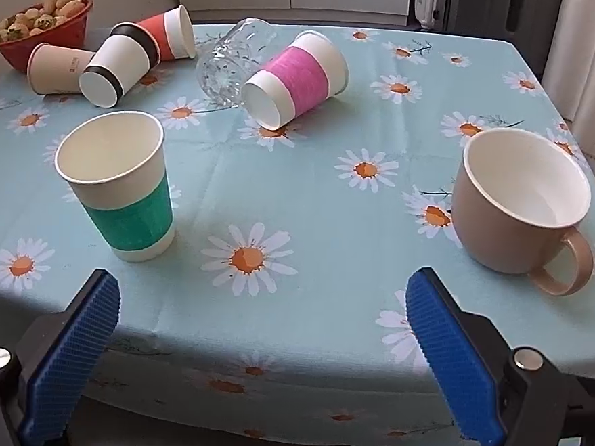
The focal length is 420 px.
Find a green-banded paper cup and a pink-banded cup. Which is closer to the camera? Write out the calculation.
Green-banded paper cup: at (123, 186), depth ≈ 24.3 cm
Pink-banded cup: at (296, 78), depth ≈ 38.6 cm
Comparison: 24.3 < 38.6
Closer to the camera: green-banded paper cup
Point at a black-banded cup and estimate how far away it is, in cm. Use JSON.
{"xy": [118, 64], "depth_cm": 45.1}
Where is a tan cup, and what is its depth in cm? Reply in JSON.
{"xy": [53, 68], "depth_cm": 46.9}
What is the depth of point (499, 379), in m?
0.07
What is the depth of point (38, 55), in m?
0.47
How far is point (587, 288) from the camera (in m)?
0.24
